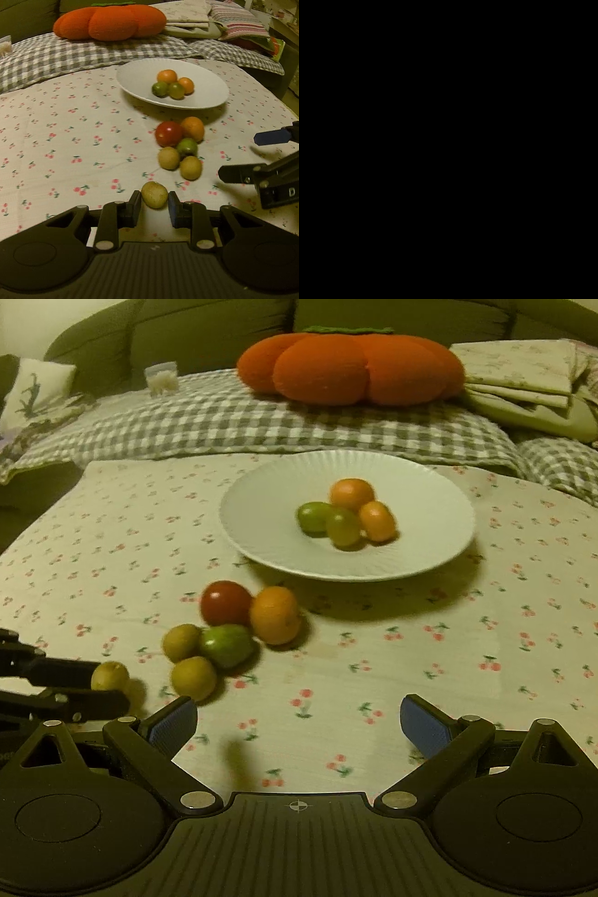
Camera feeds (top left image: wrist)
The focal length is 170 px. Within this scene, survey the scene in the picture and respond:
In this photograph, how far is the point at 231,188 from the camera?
190mm

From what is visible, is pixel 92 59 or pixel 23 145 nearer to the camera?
pixel 23 145

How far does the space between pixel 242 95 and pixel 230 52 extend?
0.293 m

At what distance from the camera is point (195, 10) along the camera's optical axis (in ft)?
1.751

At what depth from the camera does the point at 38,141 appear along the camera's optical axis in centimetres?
21.9

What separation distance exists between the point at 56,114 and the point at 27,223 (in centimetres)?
19.1

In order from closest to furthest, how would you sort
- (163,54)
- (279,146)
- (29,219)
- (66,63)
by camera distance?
(29,219) < (279,146) < (66,63) < (163,54)

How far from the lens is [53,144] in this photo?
0.715ft

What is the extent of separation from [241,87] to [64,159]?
0.444 meters

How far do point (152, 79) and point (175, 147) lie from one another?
0.182 metres

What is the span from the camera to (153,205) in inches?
5.80

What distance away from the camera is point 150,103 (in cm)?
29.2

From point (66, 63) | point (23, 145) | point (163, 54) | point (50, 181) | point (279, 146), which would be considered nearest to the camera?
point (50, 181)

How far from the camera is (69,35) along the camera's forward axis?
0.354 m

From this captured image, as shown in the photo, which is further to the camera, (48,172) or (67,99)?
(67,99)

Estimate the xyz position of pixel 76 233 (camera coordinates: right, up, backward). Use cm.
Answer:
(-3.4, -3.9, -6.7)

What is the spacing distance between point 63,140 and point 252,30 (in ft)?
2.741

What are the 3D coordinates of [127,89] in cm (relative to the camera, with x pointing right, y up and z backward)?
(-3.6, 9.8, -26.6)

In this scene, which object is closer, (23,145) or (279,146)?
(23,145)

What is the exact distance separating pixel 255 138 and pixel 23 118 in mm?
389

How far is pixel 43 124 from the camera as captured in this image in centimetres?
24.4

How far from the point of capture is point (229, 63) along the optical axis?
0.479 m

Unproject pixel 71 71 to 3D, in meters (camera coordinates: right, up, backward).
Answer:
(-0.189, 0.190, -0.353)
